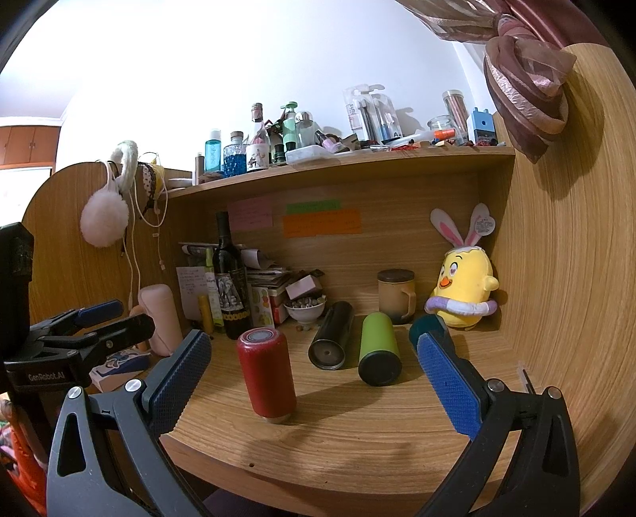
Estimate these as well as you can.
camera to the spot at column 300, row 104 longer than camera to the spot at column 410, row 400? Return JSON. -> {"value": true}
camera to the spot at column 376, row 416 longer than camera to the spot at column 451, row 447? Return JSON. -> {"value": true}
camera to the spot at column 357, row 64 longer than camera to the spot at column 405, row 441? Return JSON. -> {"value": true}
Distance from camera to the spot at column 373, row 452: does it exceed 100 mm? Return JSON. -> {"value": true}
